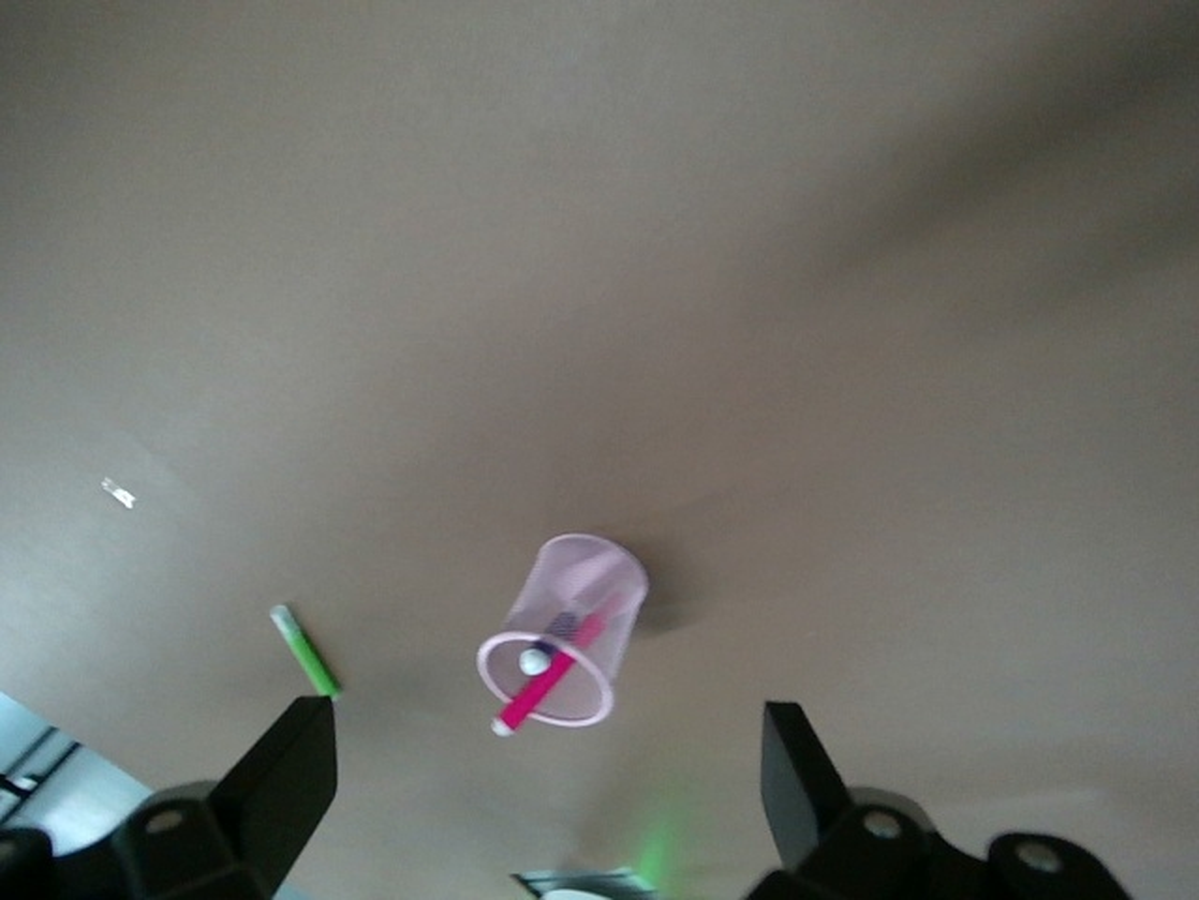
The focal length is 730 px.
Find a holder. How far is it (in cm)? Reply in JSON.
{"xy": [583, 574], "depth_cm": 47.9}
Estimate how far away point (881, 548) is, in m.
0.434
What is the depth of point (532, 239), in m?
0.384
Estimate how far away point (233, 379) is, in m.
0.518
